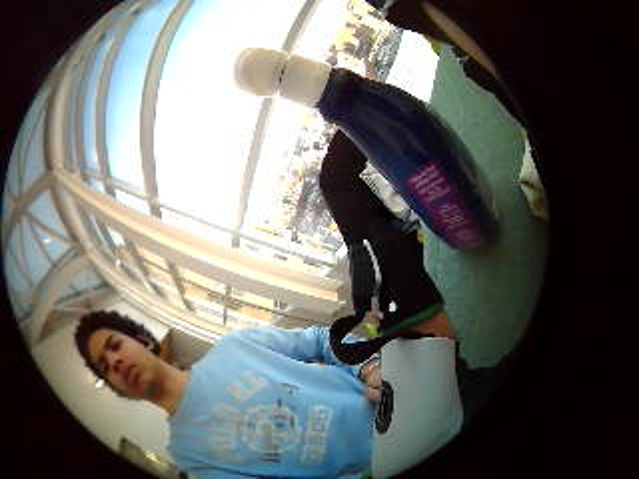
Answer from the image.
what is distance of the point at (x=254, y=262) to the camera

Depth: 54.2 in.

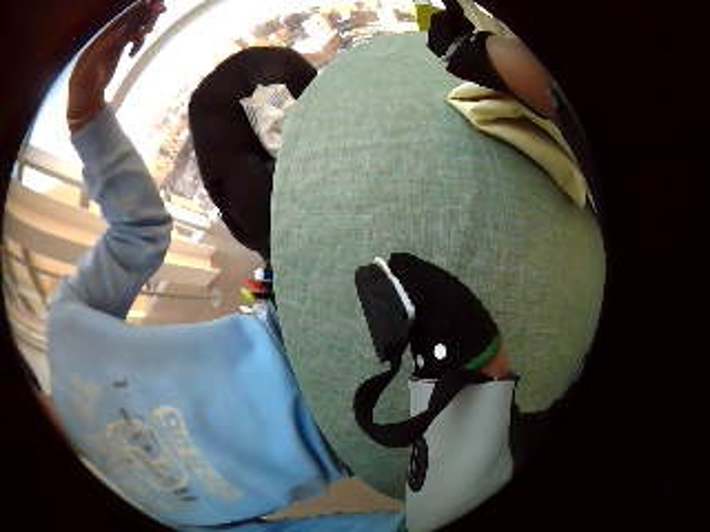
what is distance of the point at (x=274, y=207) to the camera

Depth: 7.0 in.

